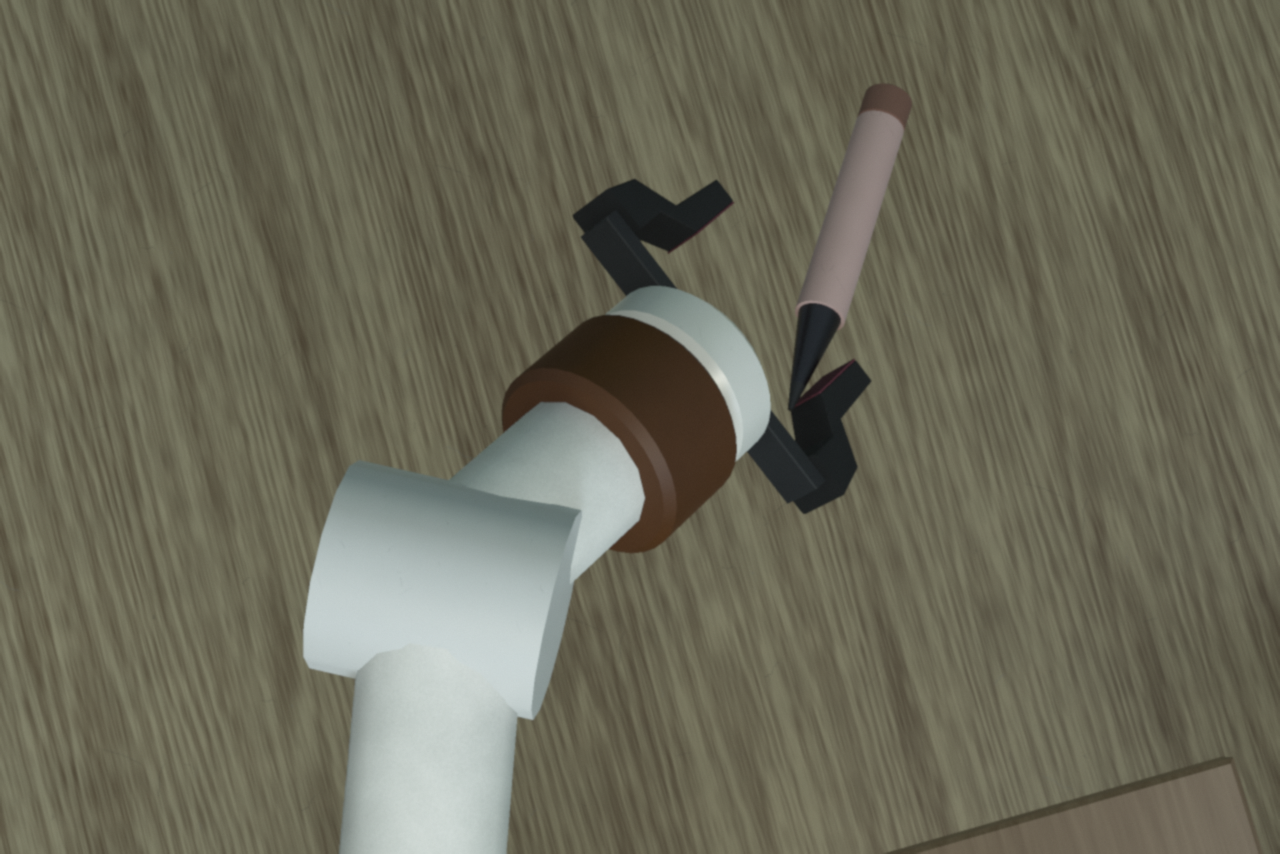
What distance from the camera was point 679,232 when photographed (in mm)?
911

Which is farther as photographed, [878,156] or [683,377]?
[878,156]

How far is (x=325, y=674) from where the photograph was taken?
69.30 inches

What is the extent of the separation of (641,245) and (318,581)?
0.178 m

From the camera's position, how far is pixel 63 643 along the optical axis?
69.75 inches

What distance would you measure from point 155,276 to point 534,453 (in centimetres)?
101.7

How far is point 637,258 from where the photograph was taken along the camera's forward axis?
0.893 meters

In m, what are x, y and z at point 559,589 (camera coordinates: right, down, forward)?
(-0.025, 0.050, 0.808)

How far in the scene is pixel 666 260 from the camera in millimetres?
1781

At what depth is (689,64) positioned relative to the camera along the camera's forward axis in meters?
1.796

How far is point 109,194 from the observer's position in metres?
1.806

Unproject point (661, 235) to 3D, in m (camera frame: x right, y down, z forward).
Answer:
(0.007, -0.067, 0.915)

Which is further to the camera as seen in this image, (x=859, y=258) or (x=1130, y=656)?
(x=1130, y=656)

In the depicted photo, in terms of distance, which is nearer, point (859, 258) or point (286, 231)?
point (859, 258)

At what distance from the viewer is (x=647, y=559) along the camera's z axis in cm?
175.8

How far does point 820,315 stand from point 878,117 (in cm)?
9.1

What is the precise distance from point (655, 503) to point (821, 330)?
115 mm
